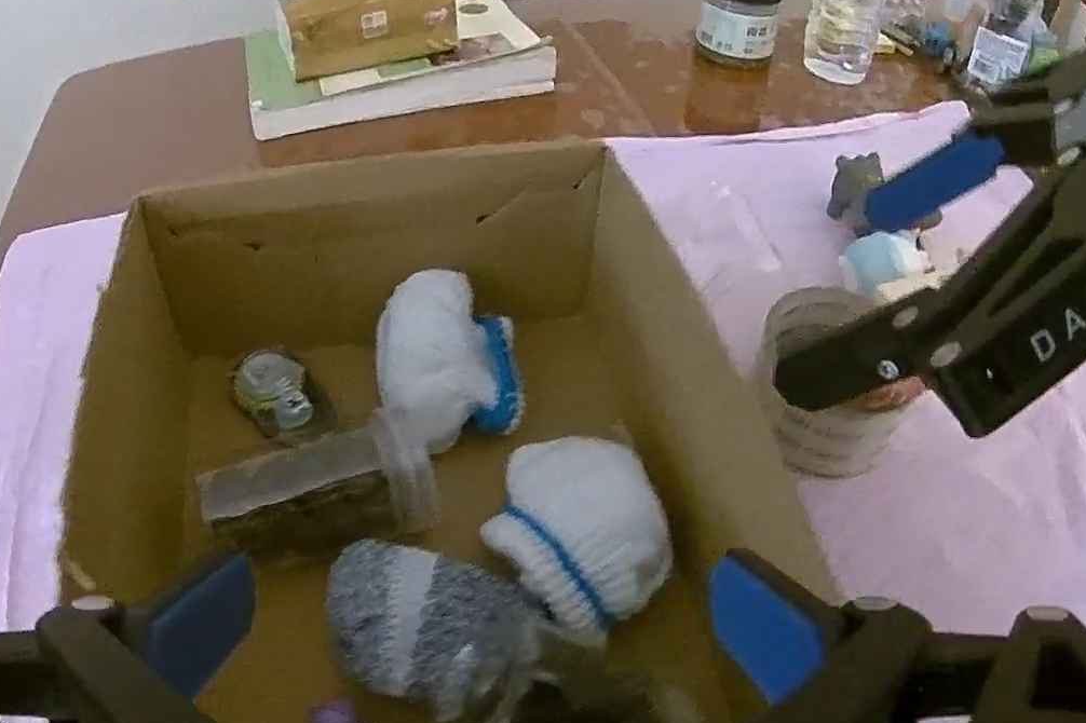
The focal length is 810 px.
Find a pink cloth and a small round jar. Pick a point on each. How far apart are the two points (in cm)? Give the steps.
Pink cloth: at (1034, 506), depth ≈ 33.8 cm
Small round jar: at (273, 387), depth ≈ 37.5 cm
Gap in the image plane ≈ 38.7 cm
Depth gap = 37.5 - 33.8 = 3.7 cm
Straight-line distance = √(gap in the image plane² + depth gap²) = √(38.7² + 3.7²) = 38.9 cm
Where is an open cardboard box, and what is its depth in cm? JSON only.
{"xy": [376, 172], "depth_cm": 34.4}
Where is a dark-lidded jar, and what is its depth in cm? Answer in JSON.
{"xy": [737, 15], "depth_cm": 60.5}
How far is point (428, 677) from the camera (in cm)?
26.7
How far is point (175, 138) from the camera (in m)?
0.58
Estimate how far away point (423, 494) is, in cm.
30.7
